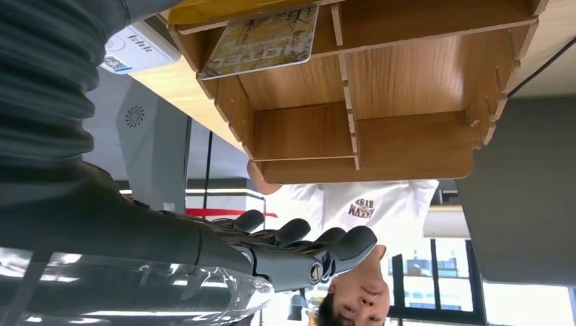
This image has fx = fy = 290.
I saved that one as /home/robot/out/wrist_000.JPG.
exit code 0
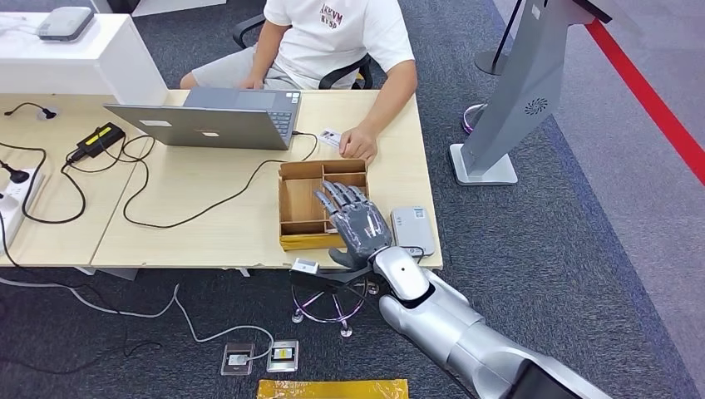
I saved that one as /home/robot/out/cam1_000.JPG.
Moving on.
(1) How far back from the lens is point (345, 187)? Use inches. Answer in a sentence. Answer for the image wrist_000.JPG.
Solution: Point (345, 187) sits about 38.0 inches away.
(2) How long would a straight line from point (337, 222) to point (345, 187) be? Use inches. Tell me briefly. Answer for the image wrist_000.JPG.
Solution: Around 4.6 inches, point to point.
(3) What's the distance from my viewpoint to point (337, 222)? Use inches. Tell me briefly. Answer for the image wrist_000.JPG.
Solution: Looks like 37.5 inches.
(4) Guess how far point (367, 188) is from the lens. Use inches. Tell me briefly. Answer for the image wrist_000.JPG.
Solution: Depth: 37.9 inches.
